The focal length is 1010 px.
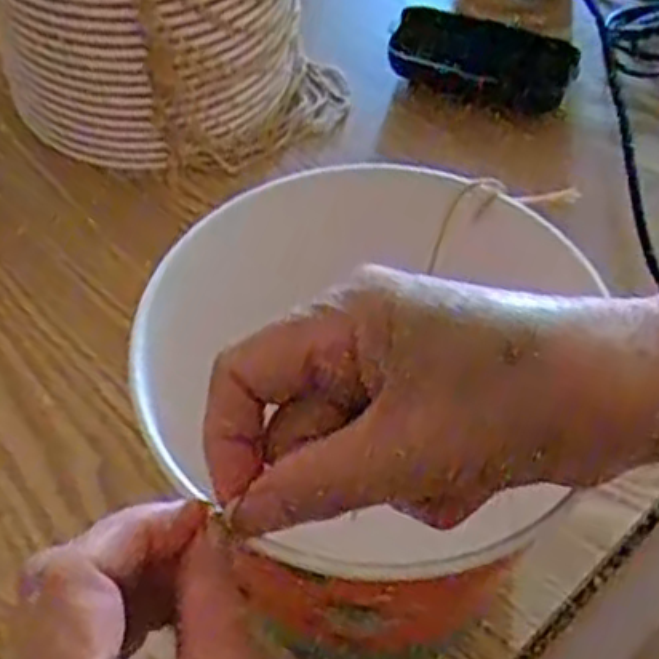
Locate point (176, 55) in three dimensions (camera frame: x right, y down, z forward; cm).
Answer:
(-7.5, -13.6, 50.9)

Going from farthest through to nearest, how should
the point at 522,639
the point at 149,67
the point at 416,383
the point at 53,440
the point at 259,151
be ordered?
the point at 259,151 → the point at 149,67 → the point at 53,440 → the point at 522,639 → the point at 416,383

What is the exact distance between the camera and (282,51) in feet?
1.875

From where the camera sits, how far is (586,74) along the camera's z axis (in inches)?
23.64

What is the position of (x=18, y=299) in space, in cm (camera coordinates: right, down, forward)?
(-15.9, -1.5, 52.2)

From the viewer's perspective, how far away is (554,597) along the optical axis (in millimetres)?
414

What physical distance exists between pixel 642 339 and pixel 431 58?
1.273 ft

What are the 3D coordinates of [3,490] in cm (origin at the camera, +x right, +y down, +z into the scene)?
(-14.5, 7.2, 45.1)

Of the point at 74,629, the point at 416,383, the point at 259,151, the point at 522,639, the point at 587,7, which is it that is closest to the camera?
the point at 74,629

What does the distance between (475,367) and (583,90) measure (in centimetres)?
38.1

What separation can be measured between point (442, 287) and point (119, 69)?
12.24 inches

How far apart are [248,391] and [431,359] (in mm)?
55

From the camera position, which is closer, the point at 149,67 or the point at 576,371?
the point at 576,371

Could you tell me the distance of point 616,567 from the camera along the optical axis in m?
0.443

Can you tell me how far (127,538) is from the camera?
268mm

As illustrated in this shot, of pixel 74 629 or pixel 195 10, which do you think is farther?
pixel 195 10

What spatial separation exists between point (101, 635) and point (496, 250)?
224 mm

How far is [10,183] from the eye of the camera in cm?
56.4

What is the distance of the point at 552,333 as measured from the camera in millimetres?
263

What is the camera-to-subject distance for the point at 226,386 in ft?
0.948

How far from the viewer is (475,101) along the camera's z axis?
588 millimetres

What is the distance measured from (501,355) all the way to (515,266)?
0.483 ft

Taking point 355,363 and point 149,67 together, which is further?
point 149,67
